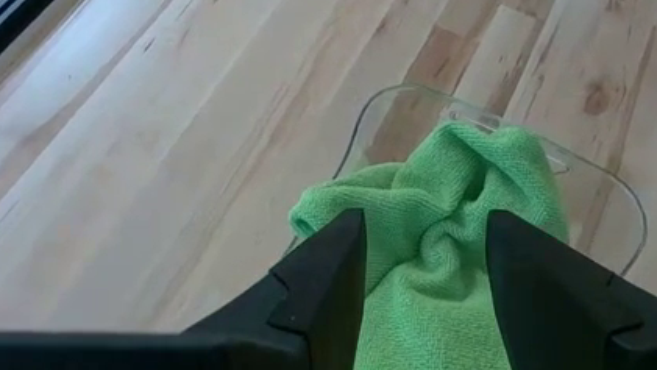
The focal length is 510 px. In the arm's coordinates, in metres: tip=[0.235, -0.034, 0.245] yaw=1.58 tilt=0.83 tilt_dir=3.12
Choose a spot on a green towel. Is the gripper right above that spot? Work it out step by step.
Green towel: pixel (433, 369)
Going straight down, the gripper lands at: (399, 331)
Offset right in the image ≈ 0.015 m
Offset up in the image ≈ -0.017 m
Image right, in the arm's axes = (cos(yaw), sin(yaw)) = (cos(1.58), sin(1.58)) = (-0.009, 1.000)
Image up, in the arm's axes = (-sin(yaw), cos(yaw)) = (-1.000, -0.009)
Move = offset right × image right + offset up × image up = 0.015 × (-0.009, 1.000) + (-0.017) × (-1.000, -0.009) = (0.017, 0.015) m
Goal = tip + move = (0.235, -0.034) + (0.017, 0.015) = (0.252, -0.019) m
Distance to move = √(0.017² + 0.015²) = 0.023 m
Lined up (within 0.02 m)? 0.023 ≥ 0.02, so no
